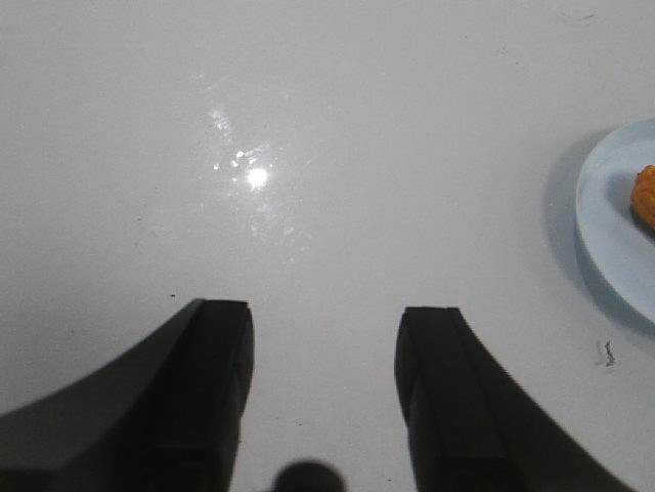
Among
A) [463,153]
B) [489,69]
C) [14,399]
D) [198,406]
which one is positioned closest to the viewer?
[198,406]

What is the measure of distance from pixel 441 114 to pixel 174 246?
250 millimetres

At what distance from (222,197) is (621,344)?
31.7cm

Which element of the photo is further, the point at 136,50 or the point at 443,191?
the point at 136,50

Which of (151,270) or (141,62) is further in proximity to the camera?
(141,62)

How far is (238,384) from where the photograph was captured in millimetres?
100

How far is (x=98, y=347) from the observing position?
14.23 inches

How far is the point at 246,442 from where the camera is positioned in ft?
1.102

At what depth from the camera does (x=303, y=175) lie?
41.5cm

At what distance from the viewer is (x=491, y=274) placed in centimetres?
38.0

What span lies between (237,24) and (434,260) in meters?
0.292

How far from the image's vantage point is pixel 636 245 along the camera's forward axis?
384 mm

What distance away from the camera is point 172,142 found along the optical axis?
429mm

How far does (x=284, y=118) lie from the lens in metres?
0.438

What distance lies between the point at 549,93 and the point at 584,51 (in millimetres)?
61

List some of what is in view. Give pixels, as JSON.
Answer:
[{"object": "corn", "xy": [645, 196]}]

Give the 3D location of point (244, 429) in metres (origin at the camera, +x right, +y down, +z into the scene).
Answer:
(-0.056, 0.138, 0.338)

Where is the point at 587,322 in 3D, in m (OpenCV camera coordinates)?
(0.187, 0.071, 0.365)
